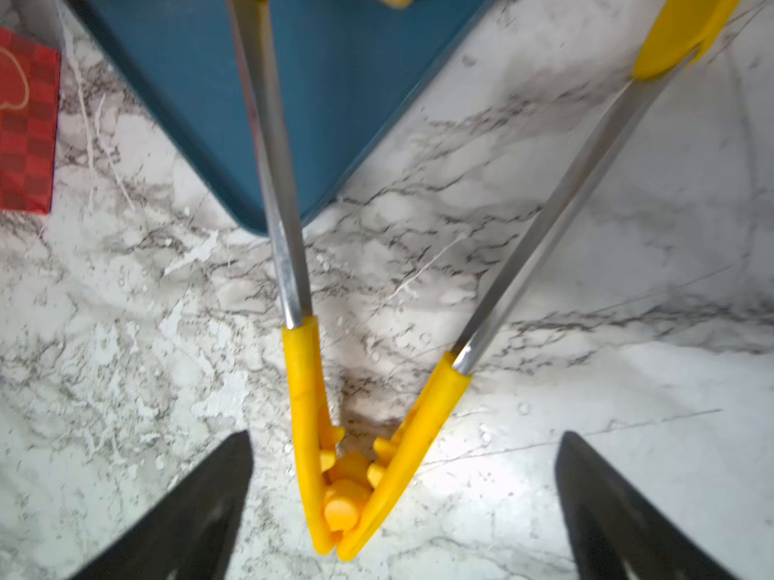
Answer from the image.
Query: How far left or right should I steer the arm to line up with the dark blue tray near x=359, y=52? Report lengths in centimeters. Leave out the unit. Positive means left.
Result: 2.5
Query: How much more must the gripper move forward for its fingers to be level with the dark blue tray? Report lengths in centimeters. Leave out the unit.
Result: 14.2
Query: In this camera frame, is the dark blue tray above or below where the gripper is pointing, i.e. should it move up or down?
Result: up
